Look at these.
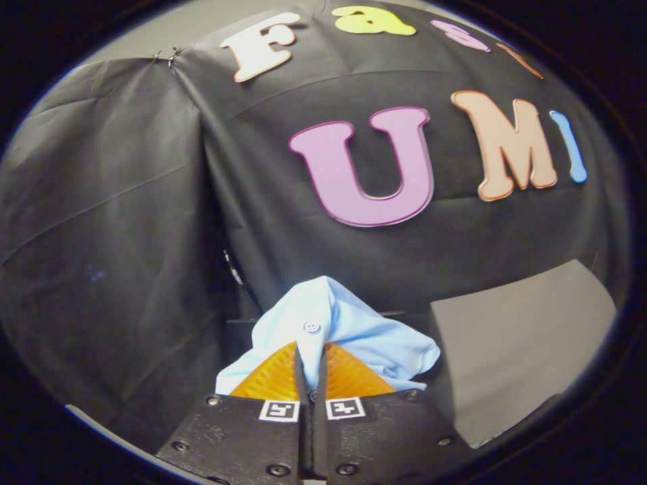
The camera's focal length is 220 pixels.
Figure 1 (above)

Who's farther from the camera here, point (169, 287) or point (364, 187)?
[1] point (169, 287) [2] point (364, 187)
[2]
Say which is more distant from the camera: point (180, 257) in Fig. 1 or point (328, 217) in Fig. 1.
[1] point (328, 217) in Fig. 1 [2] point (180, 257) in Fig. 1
[1]
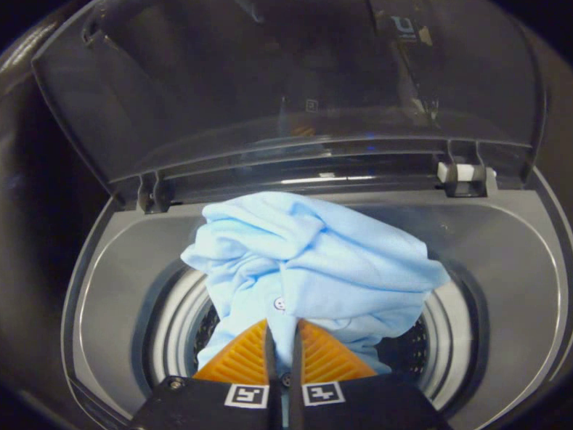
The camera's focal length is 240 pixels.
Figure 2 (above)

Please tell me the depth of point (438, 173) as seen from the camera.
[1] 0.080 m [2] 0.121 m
[2]
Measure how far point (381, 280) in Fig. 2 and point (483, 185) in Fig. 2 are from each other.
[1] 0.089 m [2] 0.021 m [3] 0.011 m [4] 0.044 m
[1]
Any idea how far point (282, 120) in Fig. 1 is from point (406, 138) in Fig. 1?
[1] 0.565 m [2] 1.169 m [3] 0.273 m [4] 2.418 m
[3]
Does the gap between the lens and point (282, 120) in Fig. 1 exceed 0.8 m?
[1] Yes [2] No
[2]
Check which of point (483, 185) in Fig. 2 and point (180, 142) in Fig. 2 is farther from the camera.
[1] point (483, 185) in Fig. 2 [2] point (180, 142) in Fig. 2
[2]
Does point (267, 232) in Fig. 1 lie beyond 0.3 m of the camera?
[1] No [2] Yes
[2]
